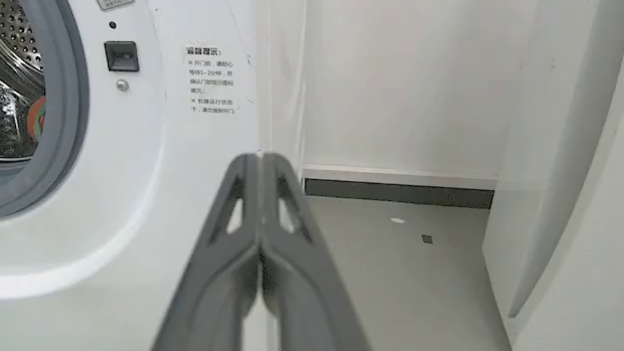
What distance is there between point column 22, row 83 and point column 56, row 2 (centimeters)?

43.5 centimeters

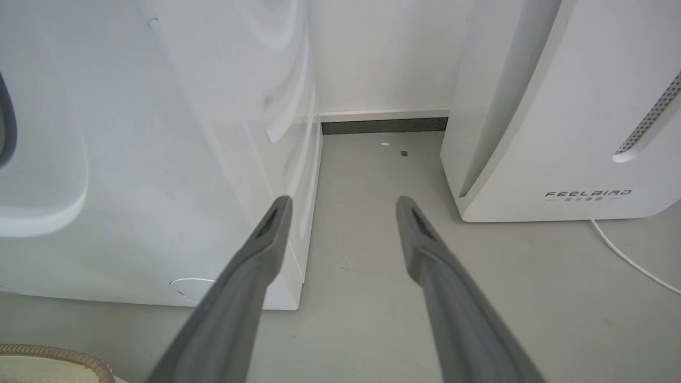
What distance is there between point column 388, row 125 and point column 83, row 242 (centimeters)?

67.8 centimeters

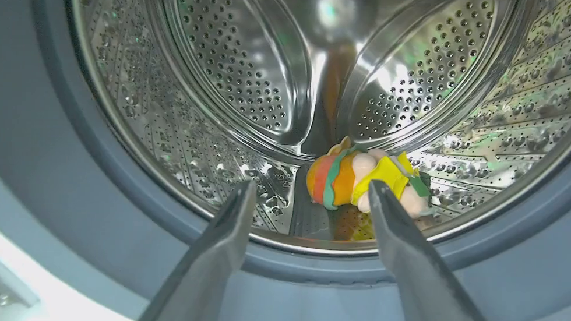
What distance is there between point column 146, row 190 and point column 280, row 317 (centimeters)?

12.2 centimeters

